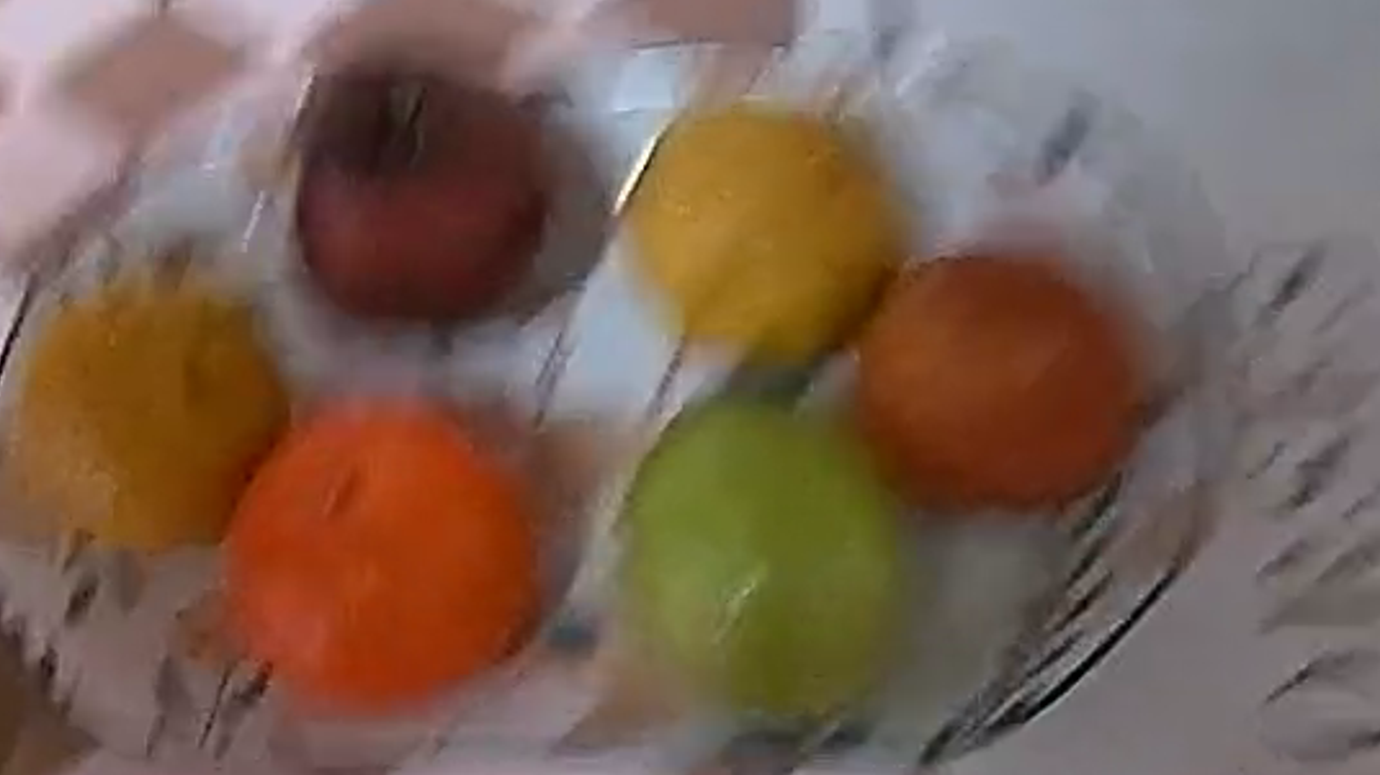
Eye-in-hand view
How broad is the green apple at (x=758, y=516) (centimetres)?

Maybe 5.2cm.

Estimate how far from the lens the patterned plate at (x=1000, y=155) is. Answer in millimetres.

Depth: 335mm.

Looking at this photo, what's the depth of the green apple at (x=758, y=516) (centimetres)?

Roughly 28.1cm from the viewpoint.

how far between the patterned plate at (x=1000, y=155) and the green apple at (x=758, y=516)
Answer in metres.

~0.114m

